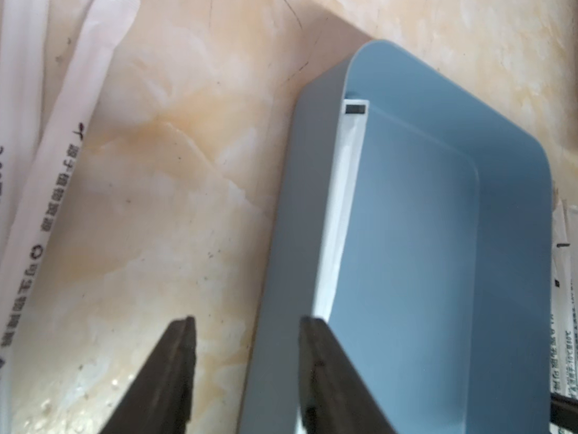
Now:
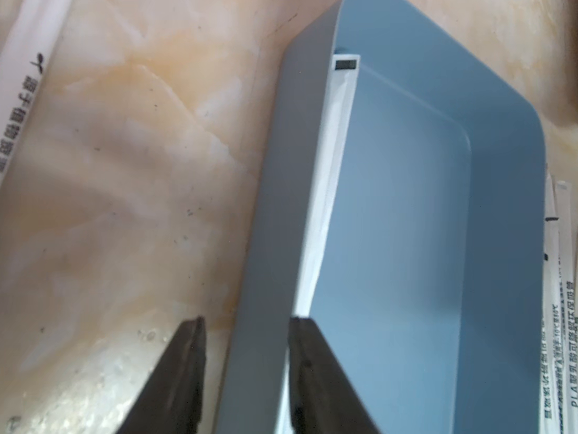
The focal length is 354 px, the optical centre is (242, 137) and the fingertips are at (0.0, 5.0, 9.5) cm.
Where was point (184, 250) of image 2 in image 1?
[205, 291]
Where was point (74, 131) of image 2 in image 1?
[108, 187]
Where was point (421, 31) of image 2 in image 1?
[426, 79]
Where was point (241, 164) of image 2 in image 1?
[256, 207]
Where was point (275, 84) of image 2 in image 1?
[287, 130]
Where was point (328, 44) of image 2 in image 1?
[338, 96]
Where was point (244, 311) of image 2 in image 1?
[260, 345]
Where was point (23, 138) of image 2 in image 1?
[66, 198]
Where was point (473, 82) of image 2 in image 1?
[478, 120]
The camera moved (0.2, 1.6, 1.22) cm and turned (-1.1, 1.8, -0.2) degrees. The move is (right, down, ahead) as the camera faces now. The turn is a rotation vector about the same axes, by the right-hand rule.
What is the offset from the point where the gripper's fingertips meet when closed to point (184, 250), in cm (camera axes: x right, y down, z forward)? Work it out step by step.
Match in image 1: (205, 291)
Lens distortion: small, but non-square pixels can throw off triangulation
Depth by eye ~ 13.2 cm
Right of the camera ~ -2.2 cm
Down from the camera ~ 3.9 cm
Offset = (right, down, depth) - fingertips = (-2.2, 3.9, 13.2) - (0.0, 5.0, 9.5) = (-2.2, -1.1, 3.7) cm
Between the fingers? no
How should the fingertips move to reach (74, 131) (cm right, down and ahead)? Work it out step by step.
Match in image 1: (108, 187)
Lens distortion: small, but non-square pixels can throw off triangulation
Depth by eye ~ 11.5 cm
Right of the camera = (x - centre x) * depth / focal length = (74 - 242) * 11.5 / 354 = -5.5 cm
Down from the camera = (y - centre y) * depth / focal length = (131 - 137) * 11.5 / 354 = -0.2 cm
Offset = (right, down, depth) - fingertips = (-5.5, -0.2, 11.5) - (0.0, 5.0, 9.5) = (-5.5, -5.2, 2.0) cm
Between the fingers? no
